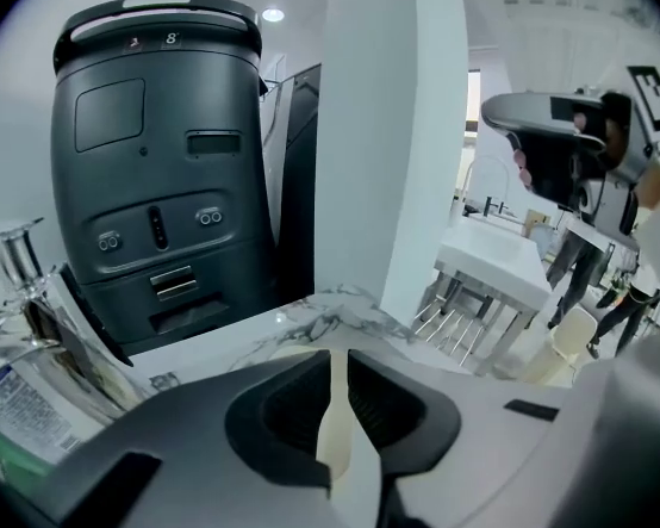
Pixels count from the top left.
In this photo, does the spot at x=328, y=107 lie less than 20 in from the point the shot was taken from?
Yes

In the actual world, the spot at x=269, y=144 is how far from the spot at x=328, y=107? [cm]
Just about 52.4 cm.

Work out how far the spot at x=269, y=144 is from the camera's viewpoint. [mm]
About 684 mm from the camera.

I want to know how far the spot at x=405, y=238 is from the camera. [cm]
Approximately 27.7 cm.

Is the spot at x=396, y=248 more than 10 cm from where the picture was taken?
Yes

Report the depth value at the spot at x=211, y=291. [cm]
I'd estimate 41.2 cm.

